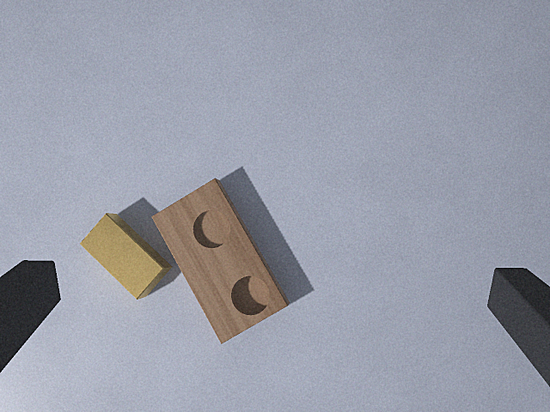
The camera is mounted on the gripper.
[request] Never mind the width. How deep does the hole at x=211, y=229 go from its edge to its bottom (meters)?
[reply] 0.005
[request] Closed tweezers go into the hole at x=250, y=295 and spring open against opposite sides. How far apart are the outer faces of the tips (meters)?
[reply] 0.028
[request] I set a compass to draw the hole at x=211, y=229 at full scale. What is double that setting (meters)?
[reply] 0.028
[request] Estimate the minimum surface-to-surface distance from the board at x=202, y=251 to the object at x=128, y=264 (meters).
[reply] 0.009
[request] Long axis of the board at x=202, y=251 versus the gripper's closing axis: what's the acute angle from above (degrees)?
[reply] 59
